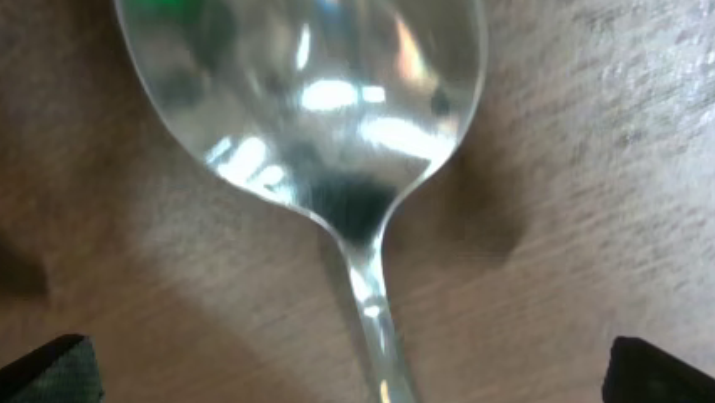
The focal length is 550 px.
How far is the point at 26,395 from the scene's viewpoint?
76mm

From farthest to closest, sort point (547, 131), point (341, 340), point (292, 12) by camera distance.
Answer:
1. point (341, 340)
2. point (547, 131)
3. point (292, 12)

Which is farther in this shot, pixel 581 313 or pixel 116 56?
pixel 581 313

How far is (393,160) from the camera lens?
0.084 meters

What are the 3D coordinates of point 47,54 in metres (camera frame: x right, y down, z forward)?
(-0.042, -0.020, 0.072)

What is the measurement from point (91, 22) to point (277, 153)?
0.030 m

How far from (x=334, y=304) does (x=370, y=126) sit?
4.8cm

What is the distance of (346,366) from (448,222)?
2.00 inches

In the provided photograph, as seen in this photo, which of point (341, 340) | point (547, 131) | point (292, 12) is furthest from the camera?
point (341, 340)

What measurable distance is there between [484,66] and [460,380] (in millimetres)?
90

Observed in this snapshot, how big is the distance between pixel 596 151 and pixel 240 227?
0.205 ft

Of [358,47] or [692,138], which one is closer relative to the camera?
[358,47]

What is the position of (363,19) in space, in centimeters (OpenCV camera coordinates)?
(0.1, -2.3, 6.8)

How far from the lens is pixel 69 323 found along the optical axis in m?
0.112

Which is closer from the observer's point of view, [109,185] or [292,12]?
[292,12]

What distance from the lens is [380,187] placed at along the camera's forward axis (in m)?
0.087

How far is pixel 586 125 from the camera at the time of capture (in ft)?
0.287

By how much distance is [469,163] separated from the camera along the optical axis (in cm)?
9.1

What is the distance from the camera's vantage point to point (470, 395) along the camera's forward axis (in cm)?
14.5

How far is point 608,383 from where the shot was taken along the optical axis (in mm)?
98

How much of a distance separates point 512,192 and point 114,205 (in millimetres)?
69

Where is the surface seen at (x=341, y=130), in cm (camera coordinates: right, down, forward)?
(-0.2, -1.0, 7.9)

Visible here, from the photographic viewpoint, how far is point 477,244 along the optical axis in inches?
4.13
